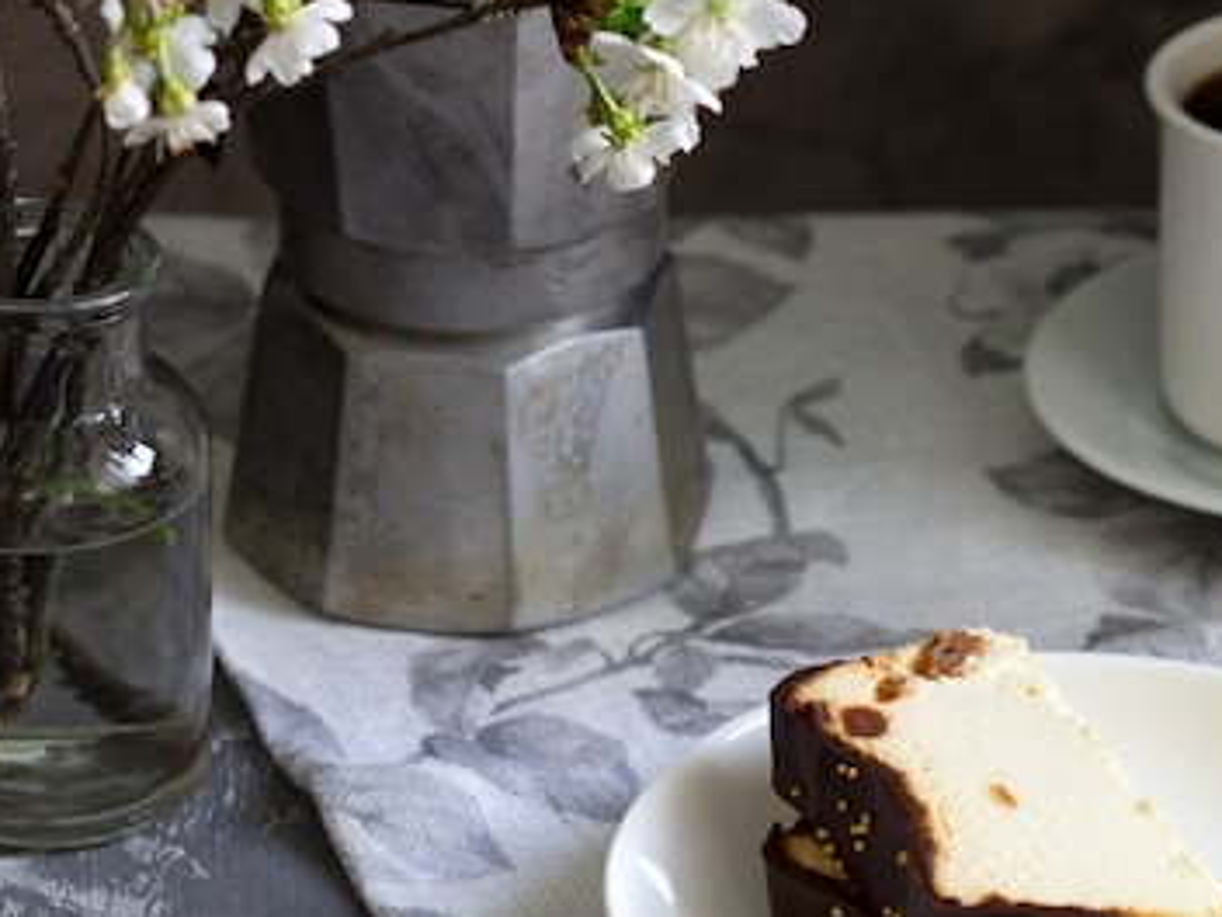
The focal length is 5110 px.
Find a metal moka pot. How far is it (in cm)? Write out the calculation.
Position in the image: (463, 352)
Edges: (421, 5), (498, 630)
Size in pixels = √((498 − 421)² + (630 − 5)²) = 630 px
Actual size ≈ 13.1 cm
Depth = focal length × actual size ÷ size in pixels = 5110 × 13.1 ÷ 630 = 106.3 cm
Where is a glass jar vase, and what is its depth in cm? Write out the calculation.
Position in the image: (43, 557)
Edges: (29, 210), (57, 842)
Size in pixels = √((57 − 29)² + (842 − 210)²) = 633 px
Actual size ≈ 12.5 cm
Depth = focal length × actual size ÷ size in pixels = 5110 × 12.5 ÷ 633 = 100.9 cm
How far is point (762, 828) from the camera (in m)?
1.000
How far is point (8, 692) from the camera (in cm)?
101.1
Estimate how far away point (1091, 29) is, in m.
1.325
